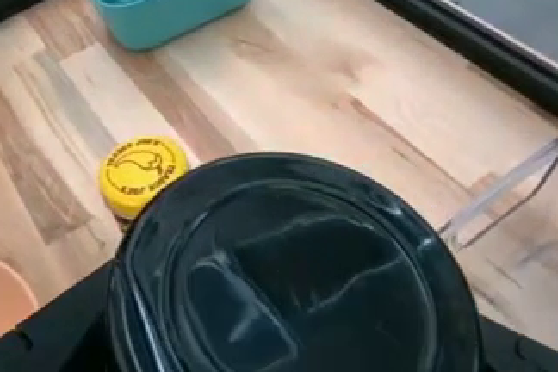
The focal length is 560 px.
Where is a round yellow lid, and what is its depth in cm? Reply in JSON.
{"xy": [145, 174], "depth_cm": 29.1}
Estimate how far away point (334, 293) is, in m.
0.06
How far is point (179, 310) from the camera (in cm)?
6.1
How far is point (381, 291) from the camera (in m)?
0.06
